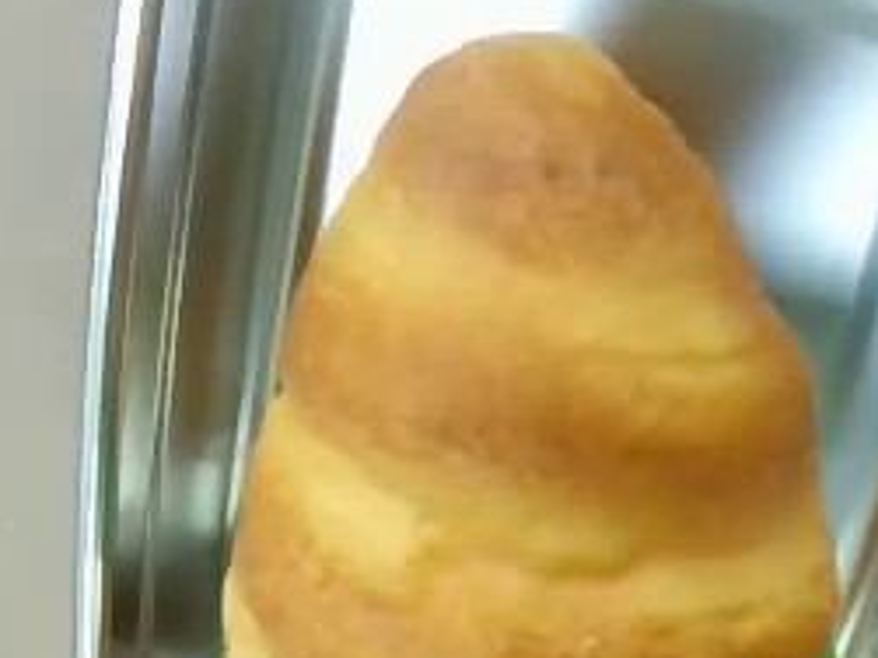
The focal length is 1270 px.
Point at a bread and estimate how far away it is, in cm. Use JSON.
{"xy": [522, 530], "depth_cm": 9.6}
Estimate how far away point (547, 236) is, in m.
0.093
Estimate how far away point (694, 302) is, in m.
0.096
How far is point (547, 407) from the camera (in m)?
0.094
